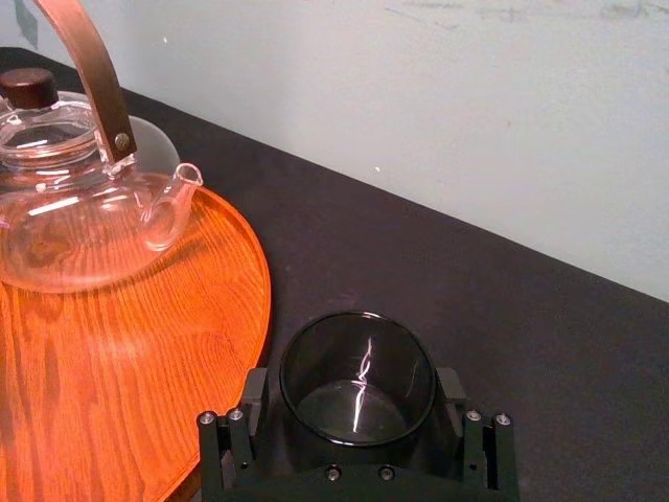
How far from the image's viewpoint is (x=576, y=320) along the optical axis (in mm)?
275

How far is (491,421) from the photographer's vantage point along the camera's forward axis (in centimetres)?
15.0

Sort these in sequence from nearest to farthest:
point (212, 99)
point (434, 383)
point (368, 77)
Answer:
1. point (434, 383)
2. point (368, 77)
3. point (212, 99)

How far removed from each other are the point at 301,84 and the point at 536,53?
0.681 ft

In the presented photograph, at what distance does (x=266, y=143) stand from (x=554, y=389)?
1.204 feet

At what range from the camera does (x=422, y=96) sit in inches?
12.87

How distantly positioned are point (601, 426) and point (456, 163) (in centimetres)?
21.2

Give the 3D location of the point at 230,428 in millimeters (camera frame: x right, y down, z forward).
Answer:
(-39, 62, 148)

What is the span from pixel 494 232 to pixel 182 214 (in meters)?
0.25

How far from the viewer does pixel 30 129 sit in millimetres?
241

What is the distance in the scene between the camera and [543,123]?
0.943 feet

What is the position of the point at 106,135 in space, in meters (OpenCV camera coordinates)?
(-0.126, -0.067, 0.223)

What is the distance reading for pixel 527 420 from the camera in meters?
0.22

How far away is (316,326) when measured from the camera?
0.623ft

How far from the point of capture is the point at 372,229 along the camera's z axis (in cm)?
34.1

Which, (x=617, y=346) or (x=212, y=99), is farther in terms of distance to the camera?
(x=212, y=99)

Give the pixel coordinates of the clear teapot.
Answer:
[73, 199]

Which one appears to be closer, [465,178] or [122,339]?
[122,339]
